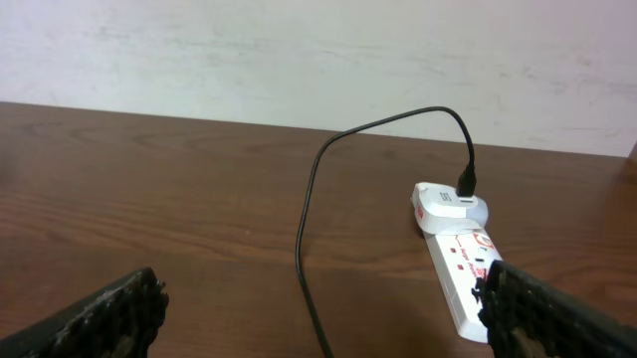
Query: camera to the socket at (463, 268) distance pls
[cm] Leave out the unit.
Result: 29.0
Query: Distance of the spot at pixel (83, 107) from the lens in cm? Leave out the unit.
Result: 62.4
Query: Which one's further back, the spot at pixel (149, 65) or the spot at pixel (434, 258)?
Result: spot at pixel (149, 65)
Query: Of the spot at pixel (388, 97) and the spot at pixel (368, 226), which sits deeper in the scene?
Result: spot at pixel (388, 97)
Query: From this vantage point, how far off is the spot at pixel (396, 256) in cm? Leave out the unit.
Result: 33.4
